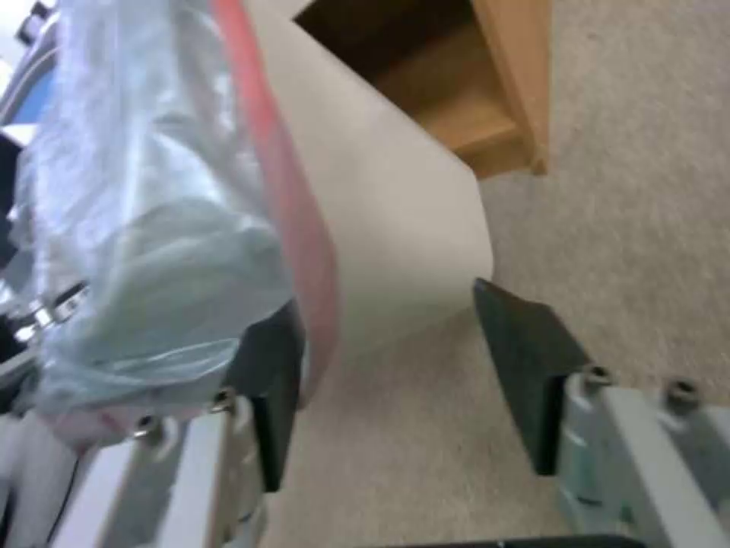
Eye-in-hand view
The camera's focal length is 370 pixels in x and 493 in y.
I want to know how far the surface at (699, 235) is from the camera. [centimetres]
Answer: In this image, the depth of the surface at (699, 235) is roughly 36.2 centimetres.
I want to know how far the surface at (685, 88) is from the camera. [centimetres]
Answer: In this image, the depth of the surface at (685, 88) is roughly 42.4 centimetres.
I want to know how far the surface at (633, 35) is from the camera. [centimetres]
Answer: In this image, the depth of the surface at (633, 35) is roughly 48.6 centimetres.
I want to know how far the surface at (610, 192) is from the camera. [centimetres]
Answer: In this image, the depth of the surface at (610, 192) is roughly 42.9 centimetres.
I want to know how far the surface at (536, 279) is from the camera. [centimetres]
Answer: In this image, the depth of the surface at (536, 279) is roughly 44.0 centimetres.
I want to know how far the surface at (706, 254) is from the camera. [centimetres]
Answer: In this image, the depth of the surface at (706, 254) is roughly 35.2 centimetres.
